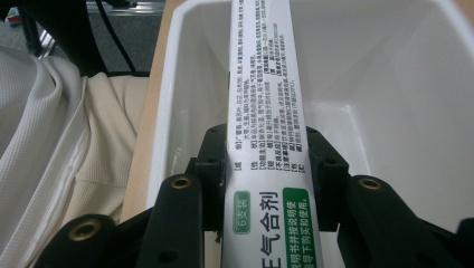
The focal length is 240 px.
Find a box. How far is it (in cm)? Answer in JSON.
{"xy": [265, 112], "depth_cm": 9.0}
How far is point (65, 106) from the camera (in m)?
0.293
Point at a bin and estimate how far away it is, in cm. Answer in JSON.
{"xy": [392, 101], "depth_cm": 21.0}
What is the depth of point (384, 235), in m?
0.052
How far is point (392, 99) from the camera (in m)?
0.210
